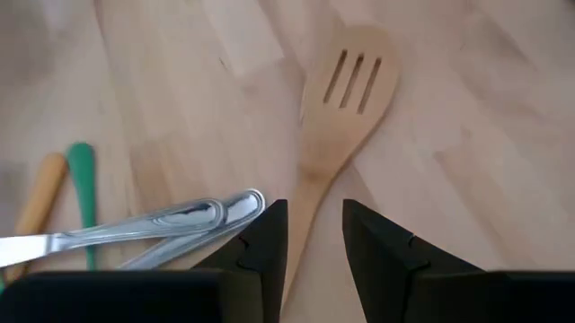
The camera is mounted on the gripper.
### Where does the wooden spatula at pixel <337, 107> sit, left or right, with respect to the gripper?
1) left
2) right
2)

### To aim the TCP right at the wooden spatula at pixel <337, 107>, is that up or down in the image?
1) up
2) down
1)

### How far does the hand have to reach forward to get level with the cutlery at pixel <135, 228>?
1) 1.1 in
2) 2.2 in
2)

